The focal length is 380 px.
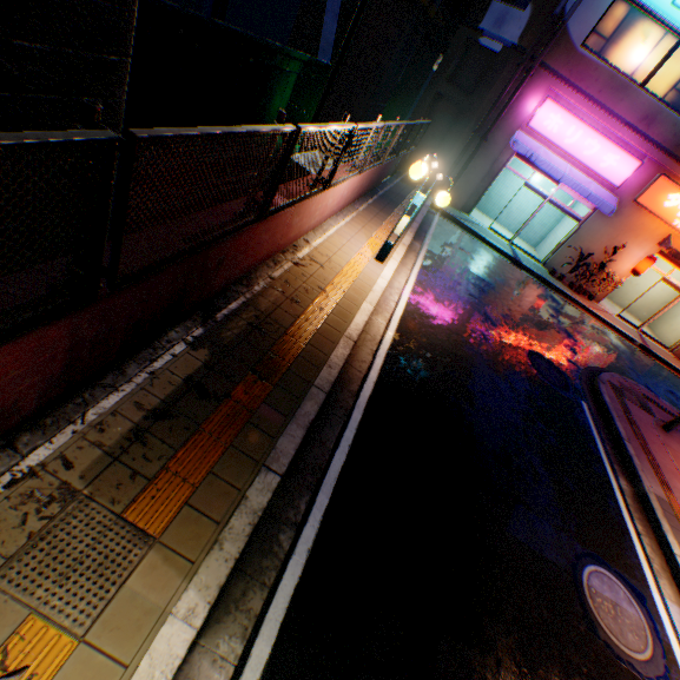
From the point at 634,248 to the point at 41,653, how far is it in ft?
70.4

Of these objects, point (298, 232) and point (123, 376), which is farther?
point (298, 232)

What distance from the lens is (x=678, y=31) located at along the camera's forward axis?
43.2 ft

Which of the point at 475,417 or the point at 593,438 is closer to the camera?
the point at 475,417

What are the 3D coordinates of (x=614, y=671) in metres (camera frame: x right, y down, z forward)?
(3.10, 3.74, 4.13)

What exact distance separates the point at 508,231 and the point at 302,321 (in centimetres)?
1874

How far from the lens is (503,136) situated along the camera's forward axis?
16.0 meters

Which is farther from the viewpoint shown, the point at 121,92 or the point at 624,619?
the point at 624,619

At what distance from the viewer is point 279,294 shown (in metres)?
5.91

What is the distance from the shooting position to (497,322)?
1041 cm

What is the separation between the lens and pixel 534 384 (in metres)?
8.63

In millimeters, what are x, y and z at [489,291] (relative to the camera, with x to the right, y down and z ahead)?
(4743, -1509, 12041)

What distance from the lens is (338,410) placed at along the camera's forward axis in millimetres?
4979

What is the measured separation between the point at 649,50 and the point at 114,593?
21.1 metres

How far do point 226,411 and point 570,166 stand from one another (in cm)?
1801

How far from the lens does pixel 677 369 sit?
16658mm

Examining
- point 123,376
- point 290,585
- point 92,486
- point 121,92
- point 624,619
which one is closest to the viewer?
point 92,486

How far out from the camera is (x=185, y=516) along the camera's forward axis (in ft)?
9.81

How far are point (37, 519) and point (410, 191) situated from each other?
52.6 feet

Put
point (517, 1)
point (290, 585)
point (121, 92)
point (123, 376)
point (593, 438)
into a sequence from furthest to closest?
point (517, 1) > point (593, 438) > point (121, 92) > point (123, 376) > point (290, 585)

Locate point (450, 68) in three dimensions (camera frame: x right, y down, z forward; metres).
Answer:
(4.93, -12.02, 17.27)

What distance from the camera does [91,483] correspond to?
9.32ft

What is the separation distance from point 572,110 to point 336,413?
56.7ft
